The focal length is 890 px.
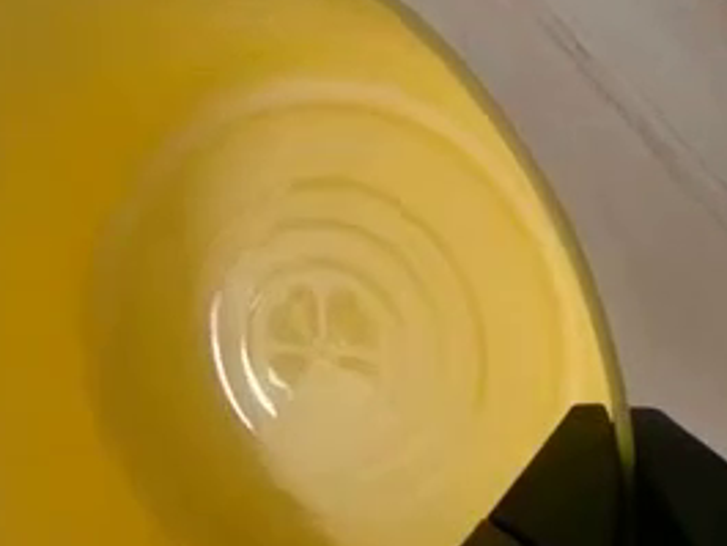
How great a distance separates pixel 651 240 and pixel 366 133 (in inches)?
4.62

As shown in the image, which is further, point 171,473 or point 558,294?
point 171,473

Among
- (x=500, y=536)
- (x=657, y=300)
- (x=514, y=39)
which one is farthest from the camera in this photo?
(x=514, y=39)

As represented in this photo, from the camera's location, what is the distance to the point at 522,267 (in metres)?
0.124

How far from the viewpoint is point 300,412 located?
144 mm

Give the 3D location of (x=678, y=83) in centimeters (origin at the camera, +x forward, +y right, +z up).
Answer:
(23.1, 8.5, 5.1)

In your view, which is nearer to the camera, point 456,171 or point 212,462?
point 456,171

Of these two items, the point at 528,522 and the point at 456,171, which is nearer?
the point at 528,522

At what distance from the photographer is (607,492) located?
0.078 m

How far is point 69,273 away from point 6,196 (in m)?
0.015

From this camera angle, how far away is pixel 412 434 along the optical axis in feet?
0.446

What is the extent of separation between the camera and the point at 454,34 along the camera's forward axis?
0.252 metres

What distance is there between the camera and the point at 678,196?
224 mm

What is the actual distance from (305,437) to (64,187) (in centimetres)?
5.3

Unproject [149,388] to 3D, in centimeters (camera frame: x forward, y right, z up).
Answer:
(15.4, -3.4, -1.9)

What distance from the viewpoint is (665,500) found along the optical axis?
0.075 meters

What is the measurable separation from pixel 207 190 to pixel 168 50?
0.022m

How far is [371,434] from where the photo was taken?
139 mm

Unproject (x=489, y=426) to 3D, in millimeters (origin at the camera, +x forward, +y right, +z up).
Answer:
(129, 19, -23)

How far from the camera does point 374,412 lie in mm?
138

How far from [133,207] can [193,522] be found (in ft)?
0.169

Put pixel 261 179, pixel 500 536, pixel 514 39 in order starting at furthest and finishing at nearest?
pixel 514 39
pixel 261 179
pixel 500 536

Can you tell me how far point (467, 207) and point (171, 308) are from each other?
0.176ft
